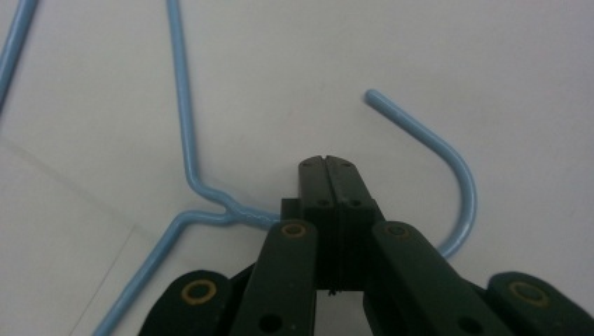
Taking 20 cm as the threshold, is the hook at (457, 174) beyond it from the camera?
no
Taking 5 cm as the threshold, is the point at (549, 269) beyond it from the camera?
yes
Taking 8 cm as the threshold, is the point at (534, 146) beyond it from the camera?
yes
